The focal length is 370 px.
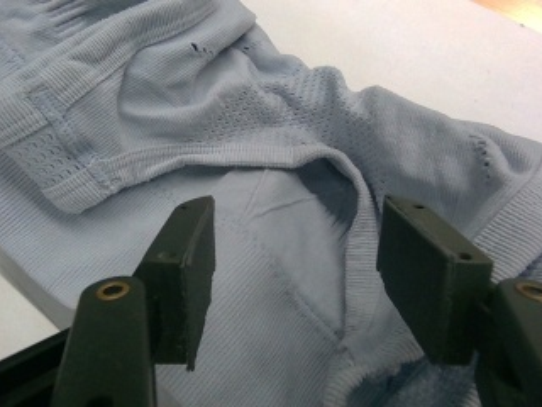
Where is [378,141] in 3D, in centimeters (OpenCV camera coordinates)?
(4.2, -2.4, 14.4)

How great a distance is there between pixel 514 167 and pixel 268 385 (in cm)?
9.6

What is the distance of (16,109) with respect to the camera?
121 millimetres

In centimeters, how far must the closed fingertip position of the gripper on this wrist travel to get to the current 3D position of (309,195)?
5.4

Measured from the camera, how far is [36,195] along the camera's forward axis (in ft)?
0.446

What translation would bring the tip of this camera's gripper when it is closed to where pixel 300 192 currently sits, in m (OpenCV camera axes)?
(0.007, -0.011, 0.051)

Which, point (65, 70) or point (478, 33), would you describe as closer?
point (65, 70)

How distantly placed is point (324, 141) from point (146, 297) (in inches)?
4.82

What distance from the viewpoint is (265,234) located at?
0.457ft

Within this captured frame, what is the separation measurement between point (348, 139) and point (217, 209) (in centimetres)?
6.5

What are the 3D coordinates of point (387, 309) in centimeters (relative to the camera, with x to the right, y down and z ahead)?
(3.5, 3.2, 11.3)

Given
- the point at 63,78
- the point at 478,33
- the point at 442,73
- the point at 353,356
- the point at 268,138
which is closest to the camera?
the point at 353,356

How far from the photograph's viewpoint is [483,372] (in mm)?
65

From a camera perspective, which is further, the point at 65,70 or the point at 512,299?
the point at 65,70

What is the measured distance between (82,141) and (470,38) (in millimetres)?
298

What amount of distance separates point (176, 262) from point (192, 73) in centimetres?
11.6

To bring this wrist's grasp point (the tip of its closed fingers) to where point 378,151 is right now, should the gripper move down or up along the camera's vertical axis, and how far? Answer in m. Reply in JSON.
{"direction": "up", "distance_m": 0.027}

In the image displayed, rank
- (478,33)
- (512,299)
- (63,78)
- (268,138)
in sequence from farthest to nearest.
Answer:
1. (478,33)
2. (268,138)
3. (63,78)
4. (512,299)

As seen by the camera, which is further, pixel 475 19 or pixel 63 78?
pixel 475 19

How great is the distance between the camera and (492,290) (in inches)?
2.67

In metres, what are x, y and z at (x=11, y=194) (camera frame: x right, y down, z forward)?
(-0.097, -0.003, 0.134)

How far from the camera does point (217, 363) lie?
0.102 metres

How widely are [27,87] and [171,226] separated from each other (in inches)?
3.54

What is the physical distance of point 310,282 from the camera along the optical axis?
135 mm

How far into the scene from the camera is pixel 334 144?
16.6cm

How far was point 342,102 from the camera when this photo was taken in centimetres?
16.0

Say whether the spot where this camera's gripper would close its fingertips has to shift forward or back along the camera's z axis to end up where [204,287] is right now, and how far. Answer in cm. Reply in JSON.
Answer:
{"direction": "back", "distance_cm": 3.3}
